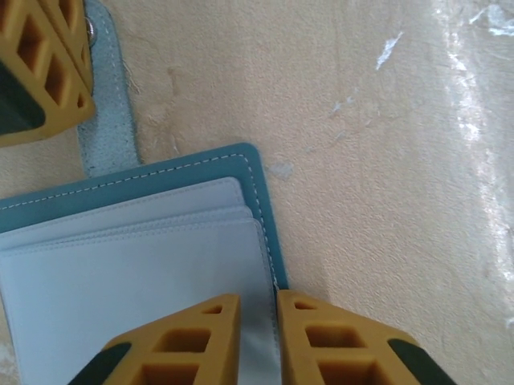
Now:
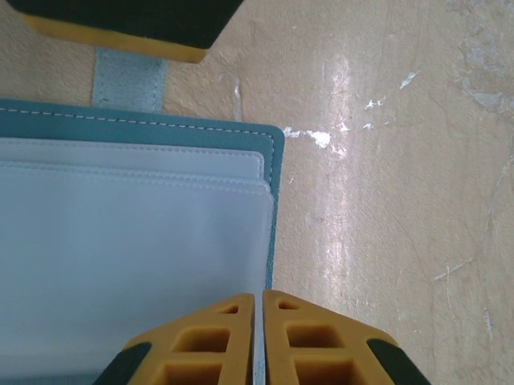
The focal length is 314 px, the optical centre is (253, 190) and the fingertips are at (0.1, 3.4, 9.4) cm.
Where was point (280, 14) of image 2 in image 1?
[196, 47]
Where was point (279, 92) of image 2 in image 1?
[218, 134]
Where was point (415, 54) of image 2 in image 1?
[389, 12]
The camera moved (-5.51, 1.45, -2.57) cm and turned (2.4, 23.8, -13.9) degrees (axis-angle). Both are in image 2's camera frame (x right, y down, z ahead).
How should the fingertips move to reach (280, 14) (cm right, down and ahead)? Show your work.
In image 1: (196, 47)
Lens distortion: small
With the camera's turn undone = (196, 47) rotated by (-2.4, -23.8, 13.9) degrees = (89, 14)
Disparity in x = 89 - 280 = -191 px
Pixels from centre = 89 - 253 = -164 px
Depth = (focal length * move right - pixels from centre * move ahead) / disparity = (314 * (-5.51) - (-164) * (-2.57)) / (-191) = (-1730.14 - 421.48) / (-191) = -2151.62 / (-191) = 11.3 cm
Right of the camera = (x - centre x) * depth / focal length = (280 - 253) * 11.3 / 314 = 1.0 cm
Down from the camera = (y - centre y) * depth / focal length = (14 - 190) * 11.3 / 314 = -6.3 cm
Offset = (right, down, depth) - fingertips = (1.0, -6.3, 11.3) - (0.1, 3.4, 9.4) = (0.9, -9.7, 1.9) cm
Would closing now pinch that exact spot? no
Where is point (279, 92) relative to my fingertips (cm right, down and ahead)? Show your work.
In image 1: (218, 134)
Lens distortion: small
With the camera's turn undone = (218, 134) rotated by (-2.4, -23.8, 13.9) degrees = (89, 116)
Disparity in x = 89 - 279 = -190 px
Pixels from centre = 89 - 253 = -164 px
Depth = (focal length * move right - pixels from centre * move ahead) / disparity = (314 * (-5.51) - (-164) * (-2.57)) / (-190) = (-1730.14 - 421.48) / (-190) = -2151.62 / (-190) = 11.3 cm
Right of the camera = (x - centre x) * depth / focal length = (279 - 253) * 11.3 / 314 = 0.9 cm
Down from the camera = (y - centre y) * depth / focal length = (92 - 190) * 11.3 / 314 = -3.5 cm
Offset = (right, down, depth) - fingertips = (0.9, -3.5, 11.3) - (0.1, 3.4, 9.4) = (0.8, -6.9, 1.9) cm
Would closing now pinch that exact spot? no
